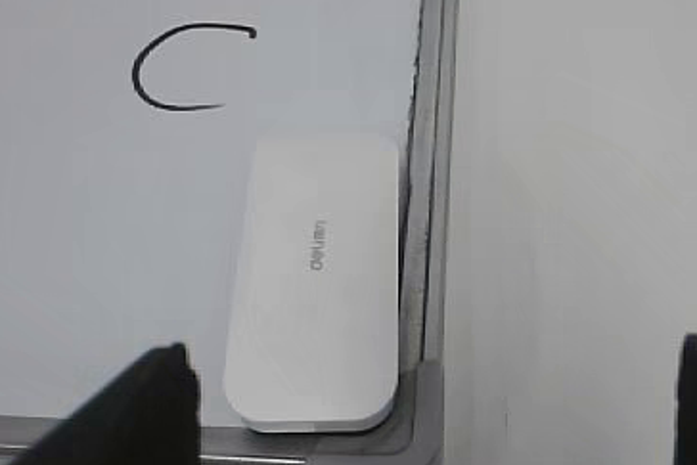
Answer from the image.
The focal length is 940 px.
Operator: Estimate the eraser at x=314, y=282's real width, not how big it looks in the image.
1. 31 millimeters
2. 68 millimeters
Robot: 2.
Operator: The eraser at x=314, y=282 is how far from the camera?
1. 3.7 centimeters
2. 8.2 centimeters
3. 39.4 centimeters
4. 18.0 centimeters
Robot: 3.
